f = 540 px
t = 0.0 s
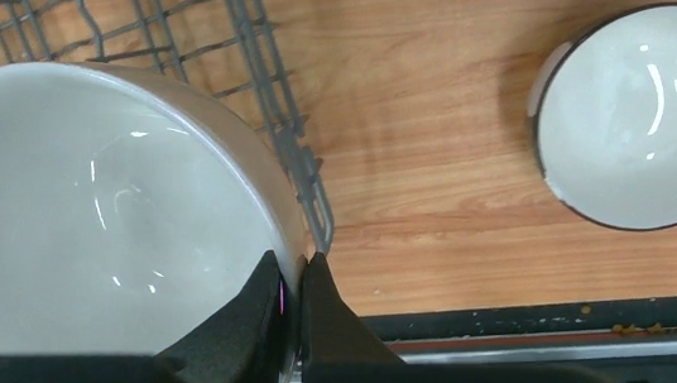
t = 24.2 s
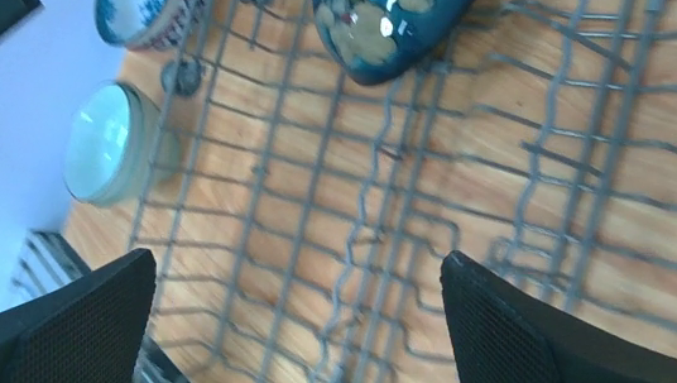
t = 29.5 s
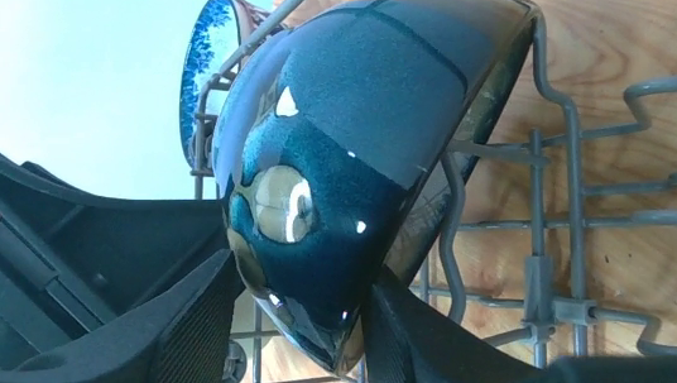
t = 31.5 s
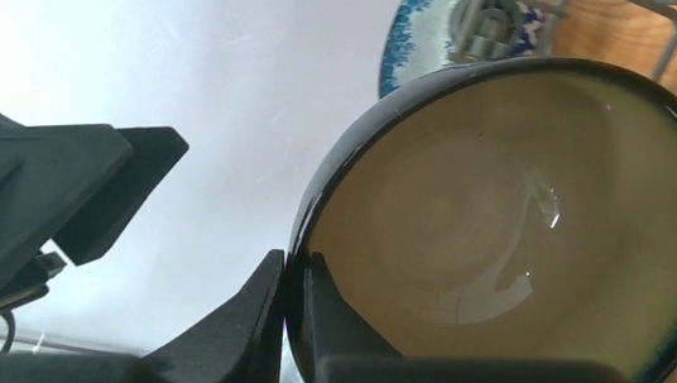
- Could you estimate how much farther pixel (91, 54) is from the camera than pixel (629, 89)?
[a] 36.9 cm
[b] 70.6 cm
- [a] 36.9 cm
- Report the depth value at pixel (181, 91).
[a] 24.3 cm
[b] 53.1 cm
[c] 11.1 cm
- [b] 53.1 cm
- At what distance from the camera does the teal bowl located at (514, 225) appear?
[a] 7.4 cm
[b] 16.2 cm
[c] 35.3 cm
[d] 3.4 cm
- [b] 16.2 cm
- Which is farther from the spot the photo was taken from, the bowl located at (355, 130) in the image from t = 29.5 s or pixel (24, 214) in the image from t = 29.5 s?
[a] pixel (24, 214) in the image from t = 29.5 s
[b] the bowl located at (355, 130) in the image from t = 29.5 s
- [a] pixel (24, 214) in the image from t = 29.5 s
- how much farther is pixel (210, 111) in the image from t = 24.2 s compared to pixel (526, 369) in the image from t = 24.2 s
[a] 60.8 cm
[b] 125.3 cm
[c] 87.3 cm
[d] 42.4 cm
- [d] 42.4 cm
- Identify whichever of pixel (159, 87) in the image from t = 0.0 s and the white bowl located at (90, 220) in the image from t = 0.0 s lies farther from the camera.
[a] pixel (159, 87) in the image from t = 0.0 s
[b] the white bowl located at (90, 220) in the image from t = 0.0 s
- [b] the white bowl located at (90, 220) in the image from t = 0.0 s
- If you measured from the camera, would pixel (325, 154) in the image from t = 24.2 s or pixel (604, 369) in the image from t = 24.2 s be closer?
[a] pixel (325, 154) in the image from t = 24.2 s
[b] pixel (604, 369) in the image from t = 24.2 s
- [b] pixel (604, 369) in the image from t = 24.2 s
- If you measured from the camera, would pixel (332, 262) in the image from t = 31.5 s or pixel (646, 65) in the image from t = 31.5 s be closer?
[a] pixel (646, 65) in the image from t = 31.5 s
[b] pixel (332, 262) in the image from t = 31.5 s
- [b] pixel (332, 262) in the image from t = 31.5 s
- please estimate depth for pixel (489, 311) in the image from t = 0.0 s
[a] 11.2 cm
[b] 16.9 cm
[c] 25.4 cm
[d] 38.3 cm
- [d] 38.3 cm
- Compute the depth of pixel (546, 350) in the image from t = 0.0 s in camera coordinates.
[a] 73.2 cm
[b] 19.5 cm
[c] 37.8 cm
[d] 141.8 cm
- [c] 37.8 cm
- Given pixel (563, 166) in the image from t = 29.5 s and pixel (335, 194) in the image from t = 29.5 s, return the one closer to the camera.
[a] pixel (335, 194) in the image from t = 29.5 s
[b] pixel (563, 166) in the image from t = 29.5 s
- [a] pixel (335, 194) in the image from t = 29.5 s
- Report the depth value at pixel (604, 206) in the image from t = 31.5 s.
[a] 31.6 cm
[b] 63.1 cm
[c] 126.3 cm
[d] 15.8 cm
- [d] 15.8 cm
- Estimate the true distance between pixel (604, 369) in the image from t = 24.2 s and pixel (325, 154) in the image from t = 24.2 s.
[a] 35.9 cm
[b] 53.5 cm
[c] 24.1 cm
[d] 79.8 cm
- [a] 35.9 cm
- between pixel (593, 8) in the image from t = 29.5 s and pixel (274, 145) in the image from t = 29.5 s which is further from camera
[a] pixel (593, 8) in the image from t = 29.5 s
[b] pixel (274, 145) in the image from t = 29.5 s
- [a] pixel (593, 8) in the image from t = 29.5 s
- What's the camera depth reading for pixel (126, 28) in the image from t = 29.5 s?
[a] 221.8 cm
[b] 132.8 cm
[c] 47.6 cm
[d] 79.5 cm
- [c] 47.6 cm
